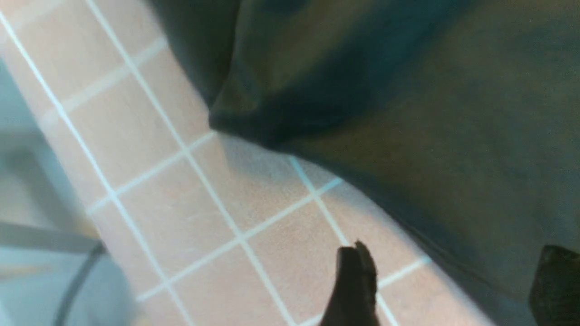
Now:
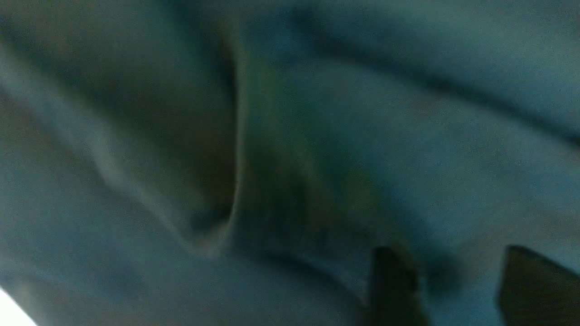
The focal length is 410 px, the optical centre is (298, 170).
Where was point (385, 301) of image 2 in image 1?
on the gripper
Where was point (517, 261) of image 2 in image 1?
on the gripper
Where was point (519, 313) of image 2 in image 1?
on the gripper
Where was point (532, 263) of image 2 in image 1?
on the gripper
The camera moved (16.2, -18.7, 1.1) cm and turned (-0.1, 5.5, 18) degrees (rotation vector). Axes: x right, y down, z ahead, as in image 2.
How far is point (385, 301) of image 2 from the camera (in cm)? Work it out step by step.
Same point in image 1: it moves with the camera, so can't triangulate
Depth by eye ≈ 8.7 cm
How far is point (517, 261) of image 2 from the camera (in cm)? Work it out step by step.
Same point in image 1: it moves with the camera, so can't triangulate
Depth by eye ≈ 10.1 cm
